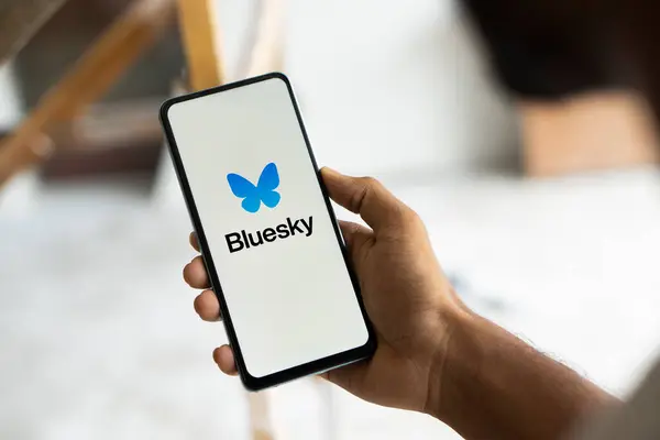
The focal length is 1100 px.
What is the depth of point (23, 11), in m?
0.57
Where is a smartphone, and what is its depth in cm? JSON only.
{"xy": [266, 231], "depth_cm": 58.4}
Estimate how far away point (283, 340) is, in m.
0.58
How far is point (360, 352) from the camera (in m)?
0.58
